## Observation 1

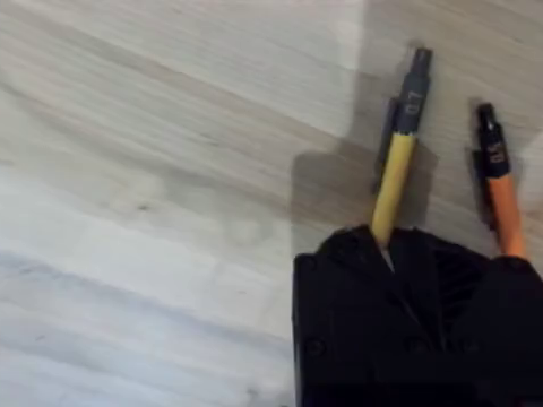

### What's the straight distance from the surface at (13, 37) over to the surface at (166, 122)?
6.8 centimeters

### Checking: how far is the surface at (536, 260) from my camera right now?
21.1 centimeters

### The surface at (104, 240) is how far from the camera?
22.9 centimeters

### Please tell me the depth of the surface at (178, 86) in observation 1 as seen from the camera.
17.9 centimeters

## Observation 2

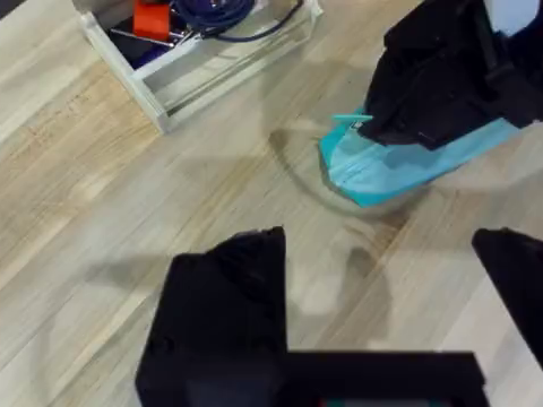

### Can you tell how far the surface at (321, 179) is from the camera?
38.9 centimeters

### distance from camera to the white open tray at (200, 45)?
36.2 centimeters

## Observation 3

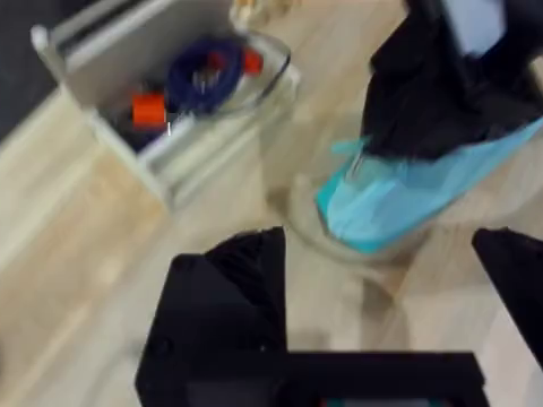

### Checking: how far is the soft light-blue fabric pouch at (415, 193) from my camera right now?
35.4 centimeters

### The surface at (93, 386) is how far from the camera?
35.3 centimeters

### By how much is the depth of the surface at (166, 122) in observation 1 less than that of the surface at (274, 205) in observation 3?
22.6 centimeters

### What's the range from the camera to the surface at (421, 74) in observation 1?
16.1 centimeters

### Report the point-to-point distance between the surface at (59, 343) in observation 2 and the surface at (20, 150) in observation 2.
16.6 centimeters

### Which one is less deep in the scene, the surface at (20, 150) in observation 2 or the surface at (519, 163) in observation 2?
The surface at (20, 150) in observation 2

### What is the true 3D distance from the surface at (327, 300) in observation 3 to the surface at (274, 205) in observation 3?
10.6 centimeters

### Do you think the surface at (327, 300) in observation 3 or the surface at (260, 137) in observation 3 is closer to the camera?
The surface at (327, 300) in observation 3

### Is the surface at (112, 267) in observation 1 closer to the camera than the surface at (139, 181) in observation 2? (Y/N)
Y

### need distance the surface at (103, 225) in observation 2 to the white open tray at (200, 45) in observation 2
17.6 centimeters

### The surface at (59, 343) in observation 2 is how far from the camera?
33.4 centimeters

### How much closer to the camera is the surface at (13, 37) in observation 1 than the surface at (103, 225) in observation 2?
18.4 centimeters

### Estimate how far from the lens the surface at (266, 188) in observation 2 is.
38.1 centimeters

